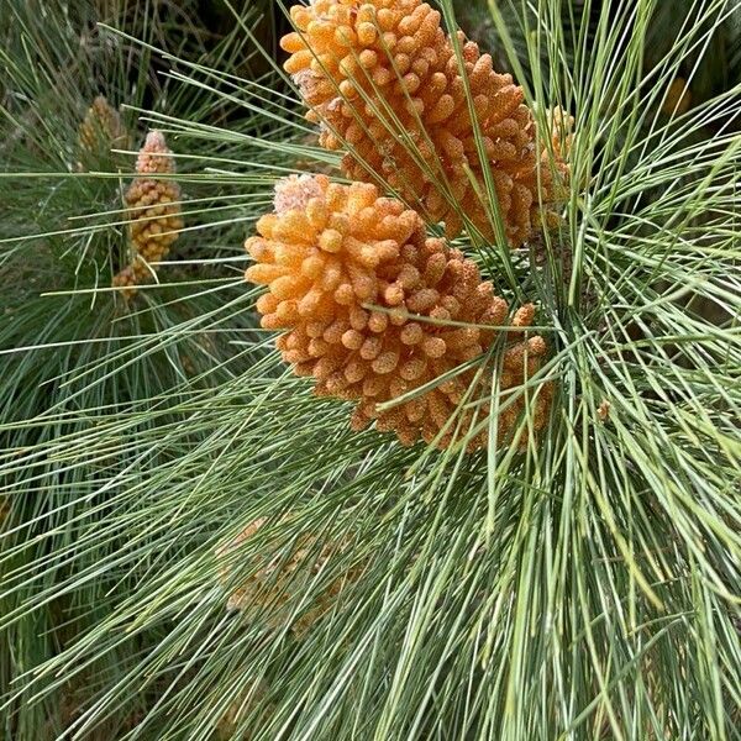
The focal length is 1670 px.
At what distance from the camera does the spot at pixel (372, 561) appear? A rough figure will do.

51 centimeters.

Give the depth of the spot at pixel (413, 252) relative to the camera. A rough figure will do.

44 centimeters.

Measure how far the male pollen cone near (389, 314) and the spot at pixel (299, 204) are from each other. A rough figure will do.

4 centimeters.

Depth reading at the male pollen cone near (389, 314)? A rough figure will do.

43 centimeters.

